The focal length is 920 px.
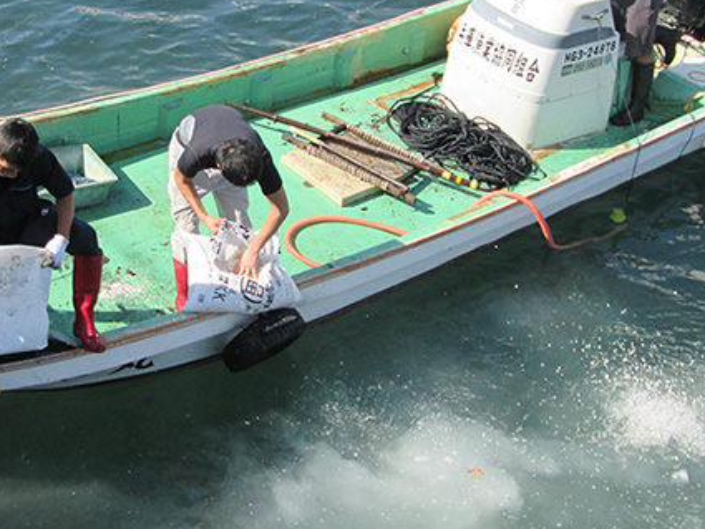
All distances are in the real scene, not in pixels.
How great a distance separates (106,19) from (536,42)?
5.86 meters

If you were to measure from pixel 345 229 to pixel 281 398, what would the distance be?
1502 mm

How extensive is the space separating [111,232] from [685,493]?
14.6ft

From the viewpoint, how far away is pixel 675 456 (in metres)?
6.85

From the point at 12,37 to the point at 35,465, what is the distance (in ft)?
21.7

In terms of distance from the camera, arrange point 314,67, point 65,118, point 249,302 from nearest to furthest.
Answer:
1. point 249,302
2. point 65,118
3. point 314,67

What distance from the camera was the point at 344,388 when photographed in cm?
691

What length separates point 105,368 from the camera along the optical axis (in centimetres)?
580

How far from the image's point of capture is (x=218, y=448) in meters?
6.31

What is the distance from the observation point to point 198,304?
5.76 meters

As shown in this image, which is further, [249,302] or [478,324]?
[478,324]

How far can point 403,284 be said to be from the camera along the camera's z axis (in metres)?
7.71

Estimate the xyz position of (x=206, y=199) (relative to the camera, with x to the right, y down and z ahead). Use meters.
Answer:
(-1.16, -0.52, 7.20)

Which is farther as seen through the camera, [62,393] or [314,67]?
[314,67]

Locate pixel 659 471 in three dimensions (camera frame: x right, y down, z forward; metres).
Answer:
(2.07, 1.42, 6.74)

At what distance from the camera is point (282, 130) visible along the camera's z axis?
8.33 meters

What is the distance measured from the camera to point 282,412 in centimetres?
664

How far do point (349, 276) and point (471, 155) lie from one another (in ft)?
6.57

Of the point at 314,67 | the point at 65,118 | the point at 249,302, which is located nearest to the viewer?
the point at 249,302

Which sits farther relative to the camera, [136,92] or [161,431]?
[136,92]

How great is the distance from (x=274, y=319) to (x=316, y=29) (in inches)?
252

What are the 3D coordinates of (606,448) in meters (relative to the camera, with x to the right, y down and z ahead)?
(1.75, 1.29, 6.83)

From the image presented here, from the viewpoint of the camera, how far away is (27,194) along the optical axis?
5.18 m
